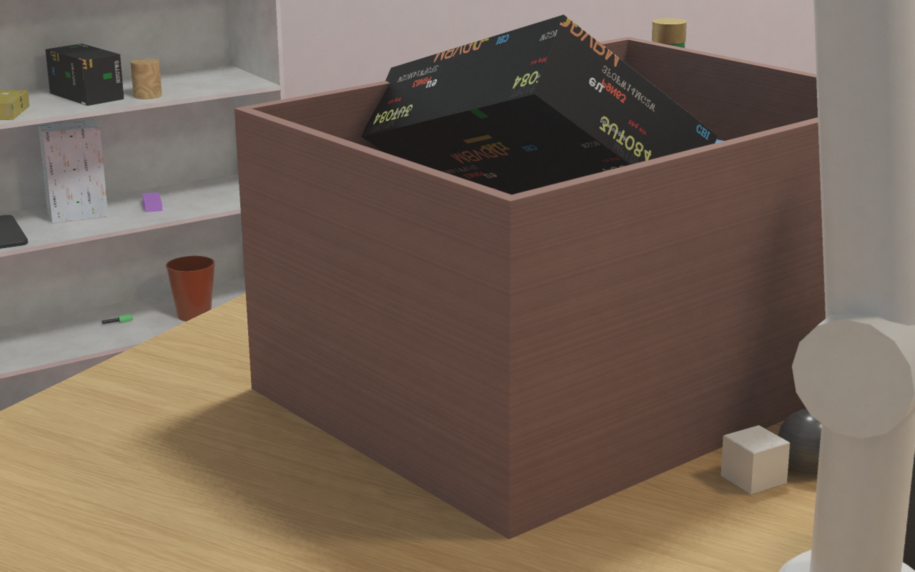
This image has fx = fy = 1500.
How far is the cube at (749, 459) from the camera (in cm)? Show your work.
Real size ≈ 4.3 cm
Edge pixels: (722, 458), (788, 462)
Apparent size = √((788 - 722)² + (462 - 458)²) = 66 px
Distance from the camera = focal length × real size / apparent size = 1500 × 4.3 / 66 = 97.7 cm
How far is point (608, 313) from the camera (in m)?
0.939
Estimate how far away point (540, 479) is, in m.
0.940
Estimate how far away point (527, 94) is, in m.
0.978
